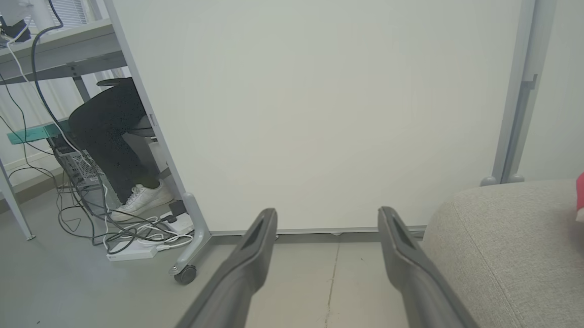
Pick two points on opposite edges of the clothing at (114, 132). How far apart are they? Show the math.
Physical span ≈ 42.4 cm
Endpoints: (96, 95), (139, 183)
Span in pixels = √((139 - 96)² + (183 - 95)²) = 98 px
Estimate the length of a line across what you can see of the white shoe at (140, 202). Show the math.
Physical span ≈ 12.4 cm
Endpoints: (133, 188), (144, 211)
Span in pixels = √((144 - 133)² + (211 - 188)²) = 25 px
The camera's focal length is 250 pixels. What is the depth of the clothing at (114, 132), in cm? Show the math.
Distance from the camera = focal length · physical span / span in pixels = 250 · 42.4 / 98 = 108.2 cm
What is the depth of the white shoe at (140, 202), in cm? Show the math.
Distance from the camera = focal length · physical span / span in pixels = 250 · 12.4 / 25 = 124.0 cm
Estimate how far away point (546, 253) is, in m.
0.258
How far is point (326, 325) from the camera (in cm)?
56.7
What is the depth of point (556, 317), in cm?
20.4
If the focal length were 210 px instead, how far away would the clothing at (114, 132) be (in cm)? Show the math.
Distance from the camera = focal length · physical span / span in pixels = 210 · 42.4 / 98 = 90.9 cm
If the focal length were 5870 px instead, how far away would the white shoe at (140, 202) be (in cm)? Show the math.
Distance from the camera = focal length · physical span / span in pixels = 5870 · 12.4 / 25 = 2911.5 cm
